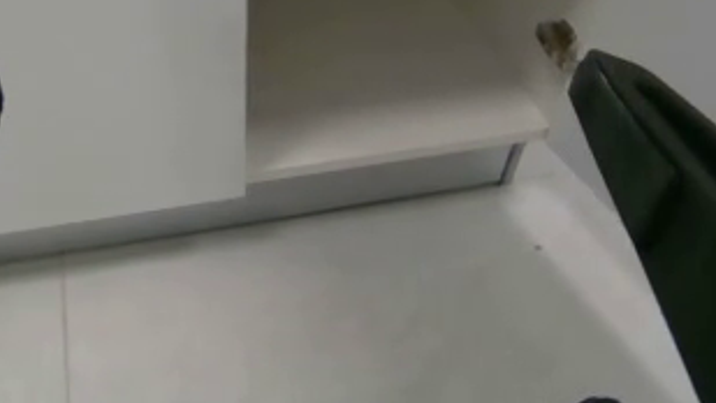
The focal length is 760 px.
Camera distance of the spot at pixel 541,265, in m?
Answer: About 0.921 m.
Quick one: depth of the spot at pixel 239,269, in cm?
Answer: About 85.7 cm.
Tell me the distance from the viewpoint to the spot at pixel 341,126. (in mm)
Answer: About 876 mm.
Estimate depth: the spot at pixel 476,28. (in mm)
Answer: About 993 mm.
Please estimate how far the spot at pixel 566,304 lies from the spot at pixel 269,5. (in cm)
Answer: About 50.7 cm.
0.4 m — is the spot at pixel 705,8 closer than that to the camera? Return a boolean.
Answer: False
